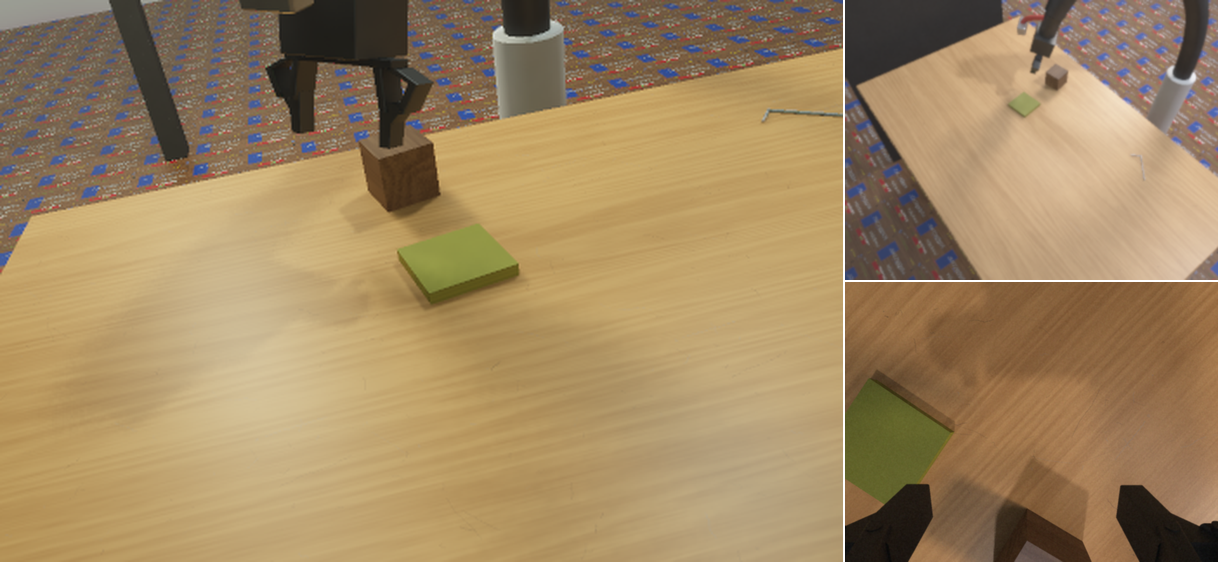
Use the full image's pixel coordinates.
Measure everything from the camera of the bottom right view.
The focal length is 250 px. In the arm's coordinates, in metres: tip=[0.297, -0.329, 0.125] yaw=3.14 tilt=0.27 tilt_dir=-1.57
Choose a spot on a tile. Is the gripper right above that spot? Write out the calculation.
Tile: at (889, 441)
Where the gripper would land: (1025, 464)
Error right in the image ≈ -0.097 m
Error up in the image ≈ 0.018 m
Image right, in the arm's axes = (cos(yaw), sin(yaw)) = (cos(3.14), sin(3.14)) = (-1.000, 0.002)
Image up, in the arm's axes = (-sin(yaw), cos(yaw)) = (-0.002, -1.000)
Move = error right × image right + error up × image up = -0.097 × (-1.000, 0.002) + 0.018 × (-0.002, -1.000) = (0.097, -0.018) m
Goal = tip + move = (0.297, -0.329) + (0.097, -0.018) = (0.394, -0.347) m
Length of the move = √(0.097² + (-0.018)²) = 0.099 m
Lined up (within 0.02 m)? 0.099 ≥ 0.02, so no
